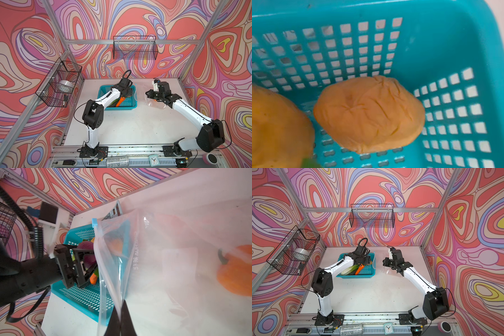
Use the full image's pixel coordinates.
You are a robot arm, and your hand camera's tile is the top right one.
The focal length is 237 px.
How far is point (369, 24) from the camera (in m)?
0.142
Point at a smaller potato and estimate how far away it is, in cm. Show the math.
Location: (369, 114)
Opposite edges: (318, 122), (422, 106)
Size in pixels = sqrt((422 - 318)**2 + (122 - 106)**2) = 105 px
Physical size ~ 7.7 cm
Depth = focal length * physical size / size in pixels = 237 * 7.7 / 105 = 17.4 cm
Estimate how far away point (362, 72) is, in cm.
20.1
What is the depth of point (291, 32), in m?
0.139
